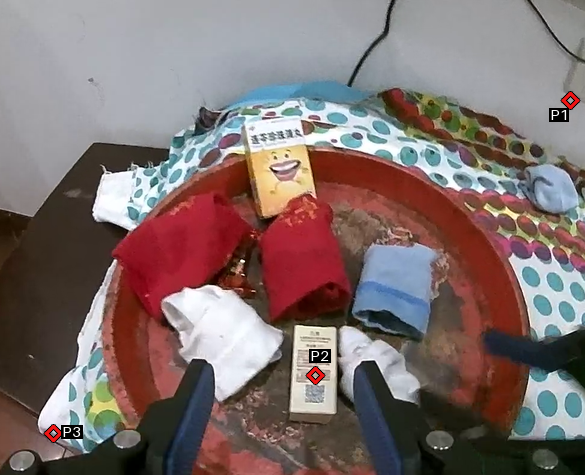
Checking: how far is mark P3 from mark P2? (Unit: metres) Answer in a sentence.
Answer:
distance from mark P3 to mark P2 is roughly 0.347 m
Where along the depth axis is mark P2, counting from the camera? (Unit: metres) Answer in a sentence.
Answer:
Mark P2 sits 0.220 m from the camera.
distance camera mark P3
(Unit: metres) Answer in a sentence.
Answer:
Mark P3 lies at roughly 0.324 m from the camera.
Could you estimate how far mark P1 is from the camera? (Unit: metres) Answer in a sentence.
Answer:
The camera sees mark P1 at a depth of 0.368 m.
